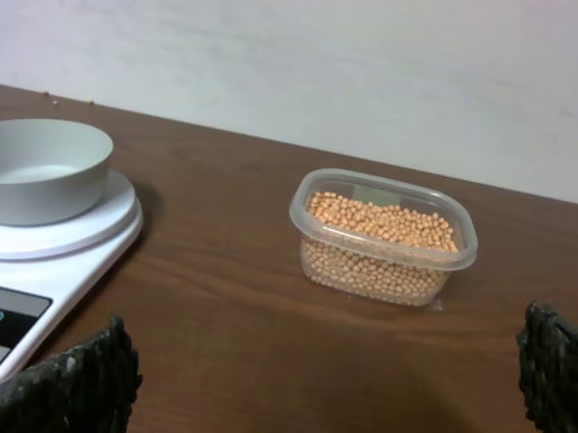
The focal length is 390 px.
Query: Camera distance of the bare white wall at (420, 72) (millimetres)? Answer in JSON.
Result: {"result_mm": 527}
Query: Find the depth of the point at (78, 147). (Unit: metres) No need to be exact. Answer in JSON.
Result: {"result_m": 0.37}
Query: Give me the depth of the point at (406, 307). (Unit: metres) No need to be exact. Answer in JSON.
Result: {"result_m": 0.34}
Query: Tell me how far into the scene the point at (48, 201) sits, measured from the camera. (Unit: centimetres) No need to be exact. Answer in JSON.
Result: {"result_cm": 30}
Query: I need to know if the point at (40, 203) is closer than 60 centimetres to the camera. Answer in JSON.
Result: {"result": true}
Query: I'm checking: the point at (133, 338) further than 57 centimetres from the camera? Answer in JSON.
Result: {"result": false}
